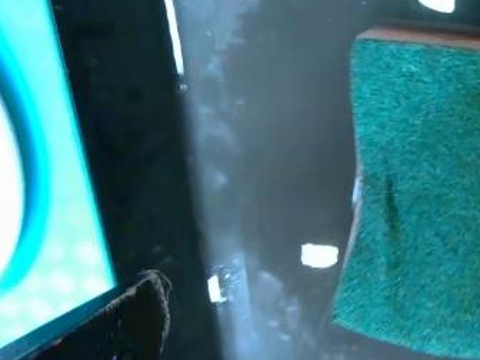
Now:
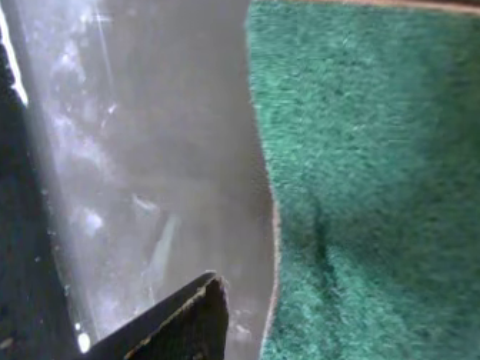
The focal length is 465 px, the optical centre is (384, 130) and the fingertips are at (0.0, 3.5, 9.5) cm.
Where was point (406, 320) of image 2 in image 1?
[443, 241]
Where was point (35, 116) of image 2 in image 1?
[187, 105]
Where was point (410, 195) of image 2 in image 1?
[448, 161]
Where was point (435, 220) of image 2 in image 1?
[463, 177]
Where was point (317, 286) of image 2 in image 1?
[387, 219]
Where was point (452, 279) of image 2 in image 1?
[473, 215]
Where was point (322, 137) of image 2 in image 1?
[394, 125]
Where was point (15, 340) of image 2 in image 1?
[172, 258]
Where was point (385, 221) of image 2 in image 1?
[432, 178]
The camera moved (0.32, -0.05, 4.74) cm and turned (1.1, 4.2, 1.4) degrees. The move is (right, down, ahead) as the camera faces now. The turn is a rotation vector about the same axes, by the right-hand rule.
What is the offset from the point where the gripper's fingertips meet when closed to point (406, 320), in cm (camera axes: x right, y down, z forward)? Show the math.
Match in image 1: (443, 241)
Lens distortion: small
With the camera's turn undone = (443, 241) rotated by (-1.1, -4.2, -1.4) degrees = (412, 249)
Shift in y = 249 - 320 = -71 px
Pixels from centre = 249 - 130 = 119 px
Depth = (focal length · move down - pixels from centre · move ahead) / shift = (465 · (-0.05) - 119 · 4.74) / (-71) = (-23.25 - 564.06) / (-71) = -587.31 / (-71) = 8.3 cm
Right of the camera = (x - centre x) · depth / focal length = (406 - 384) · 8.3 / 465 = 0.4 cm
Down from the camera = (y - centre y) · depth / focal length = (320 - 130) · 8.3 / 465 = 3.4 cm
From the fingertips = (right, down, depth) - fingertips = (0.4, 3.4, 8.3) - (0.0, 3.5, 9.5) = (0.4, -0.1, -1.2) cm
Between the fingers? yes
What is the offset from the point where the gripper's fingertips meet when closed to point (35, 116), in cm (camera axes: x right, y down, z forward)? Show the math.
Match in image 1: (187, 105)
Lens distortion: small
With the camera's turn undone = (187, 105) rotated by (-1.1, -4.2, -1.4) degrees = (145, 119)
Shift in x = 145 - 35 = 110 px
Pixels from centre = 145 - 384 = -239 px
Depth = (focal length · move right - pixels from centre · move ahead) / shift = (465 · 0.32 - (-239) · 4.74) / 110 = (148.8 - (-1132.86)) / 110 = 1281.66 / 110 = 11.7 cm
Right of the camera = (x - centre x) · depth / focal length = (35 - 384) · 11.7 / 465 = -8.8 cm
Down from the camera = (y - centre y) · depth / focal length = (116 - 130) · 11.7 / 465 = -0.4 cm
From the fingertips = (right, down, depth) - fingertips = (-8.8, -0.4, 11.7) - (0.0, 3.5, 9.5) = (-8.8, -3.9, 2.2) cm
Between the fingers? no
